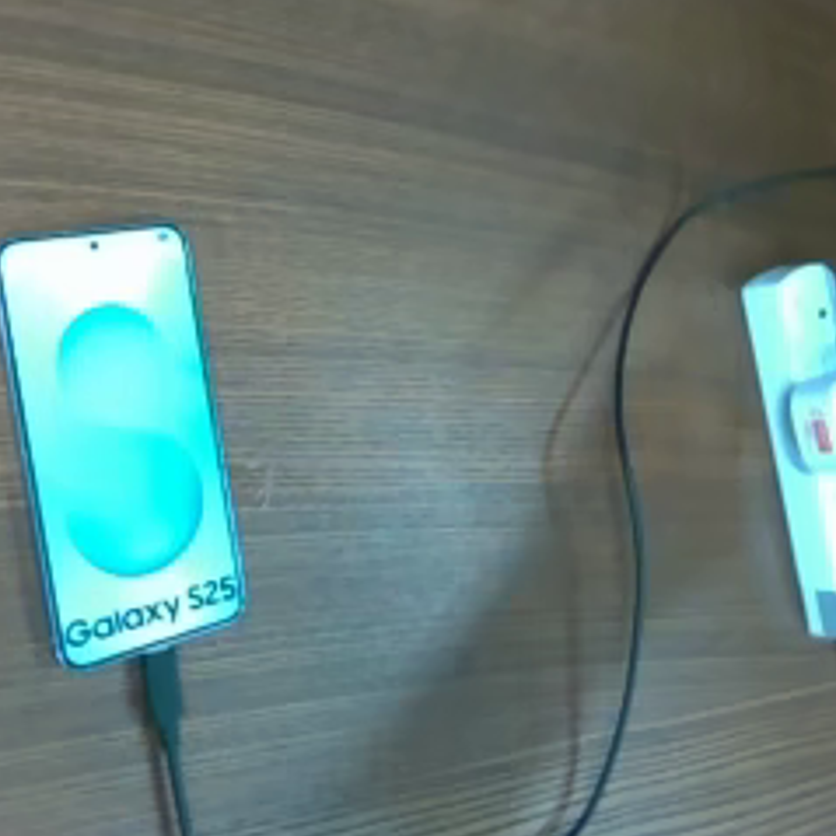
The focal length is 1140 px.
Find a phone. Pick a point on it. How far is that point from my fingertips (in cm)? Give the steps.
Where the fingertips would meet: at (390, 733), depth ≈ 9.5 cm
Phone: at (113, 411), depth ≈ 38.5 cm
Forward = object depth - fingertip depth = 38.5 - 9.5 = 29.0 cm
Right of the fingertips ≈ -9.7 cm
Down from the fingertips ≈ -0.7 cm
Straight-line distance = √(forward² + right² + down²) = √(29.0² + (-9.7)² + (-0.7)²) = 30.6 cm
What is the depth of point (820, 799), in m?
0.616
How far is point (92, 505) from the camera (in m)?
0.379
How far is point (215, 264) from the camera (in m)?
0.420
